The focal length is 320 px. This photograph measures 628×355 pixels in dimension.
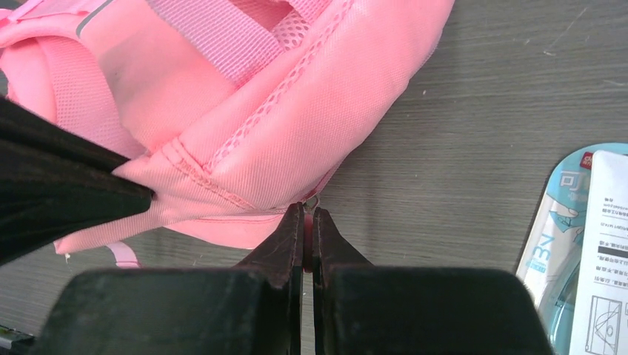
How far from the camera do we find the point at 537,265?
0.748ft

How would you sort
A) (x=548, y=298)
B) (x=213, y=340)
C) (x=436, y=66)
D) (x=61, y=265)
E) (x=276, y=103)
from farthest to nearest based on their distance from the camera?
(x=61, y=265) > (x=436, y=66) > (x=548, y=298) > (x=276, y=103) > (x=213, y=340)

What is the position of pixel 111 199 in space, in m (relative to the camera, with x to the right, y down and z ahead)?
(-0.080, 0.008, 0.124)

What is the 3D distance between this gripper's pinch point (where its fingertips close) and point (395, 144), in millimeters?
155

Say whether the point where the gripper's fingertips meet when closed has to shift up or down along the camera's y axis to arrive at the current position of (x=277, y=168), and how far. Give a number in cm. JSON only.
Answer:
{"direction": "up", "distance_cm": 2.0}

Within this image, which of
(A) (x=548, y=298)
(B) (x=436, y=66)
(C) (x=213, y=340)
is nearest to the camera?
(C) (x=213, y=340)

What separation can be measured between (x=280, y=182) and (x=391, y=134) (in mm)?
180

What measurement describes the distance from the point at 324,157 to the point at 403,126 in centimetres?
17.2

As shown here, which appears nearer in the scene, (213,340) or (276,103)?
(213,340)

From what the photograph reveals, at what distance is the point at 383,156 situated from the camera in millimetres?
280

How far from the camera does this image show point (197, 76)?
0.395ft

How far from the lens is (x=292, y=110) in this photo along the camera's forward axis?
112 millimetres

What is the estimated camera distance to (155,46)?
12.2 cm

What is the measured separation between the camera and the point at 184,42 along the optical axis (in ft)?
0.394

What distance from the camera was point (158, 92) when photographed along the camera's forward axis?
4.79 inches

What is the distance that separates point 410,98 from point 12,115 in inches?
10.20

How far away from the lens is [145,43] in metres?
0.123

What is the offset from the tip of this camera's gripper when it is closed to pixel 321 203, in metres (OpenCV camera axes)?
(0.008, 0.005, 0.142)

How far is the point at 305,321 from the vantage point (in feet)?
0.397

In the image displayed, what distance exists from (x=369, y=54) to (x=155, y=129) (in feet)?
0.280

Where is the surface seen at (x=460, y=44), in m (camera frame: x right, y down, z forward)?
(0.124, -0.115, 0.273)

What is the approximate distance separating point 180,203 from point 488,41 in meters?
0.270

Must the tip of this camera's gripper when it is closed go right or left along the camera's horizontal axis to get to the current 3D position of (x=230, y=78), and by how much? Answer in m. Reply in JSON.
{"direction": "left", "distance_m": 0.028}

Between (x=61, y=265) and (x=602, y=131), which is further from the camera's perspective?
(x=61, y=265)

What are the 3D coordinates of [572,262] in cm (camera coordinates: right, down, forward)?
(17.7, 5.8, 21.9)

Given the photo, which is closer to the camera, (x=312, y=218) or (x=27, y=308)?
(x=312, y=218)

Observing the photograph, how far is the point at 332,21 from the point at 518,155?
20.3 centimetres
